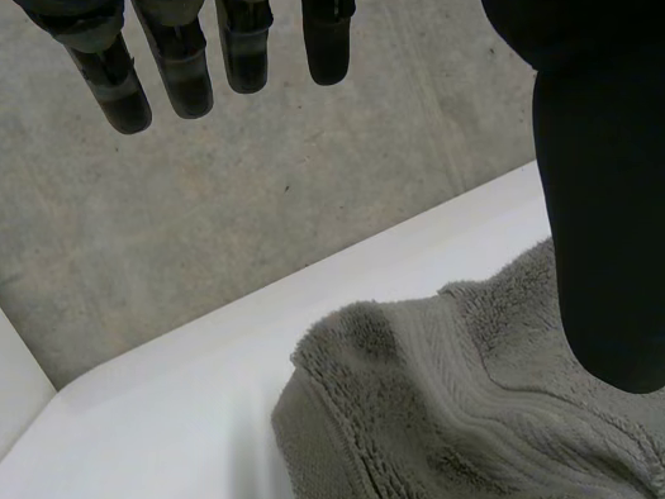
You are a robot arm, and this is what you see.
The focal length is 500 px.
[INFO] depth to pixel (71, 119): 56.4 cm.
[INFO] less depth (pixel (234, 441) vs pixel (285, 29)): Pixel (234, 441).
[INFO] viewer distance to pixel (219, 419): 35.3 cm.
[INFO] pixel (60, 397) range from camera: 55.4 cm.
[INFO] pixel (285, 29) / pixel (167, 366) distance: 39.8 cm.
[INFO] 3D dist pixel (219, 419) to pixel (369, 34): 47.2 cm.
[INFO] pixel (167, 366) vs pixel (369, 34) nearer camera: Pixel (167, 366).
